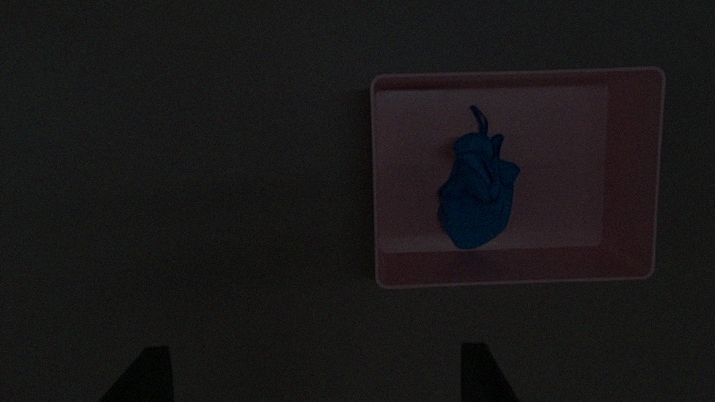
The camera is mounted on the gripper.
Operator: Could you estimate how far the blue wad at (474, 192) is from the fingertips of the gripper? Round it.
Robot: The gap is 45 cm.
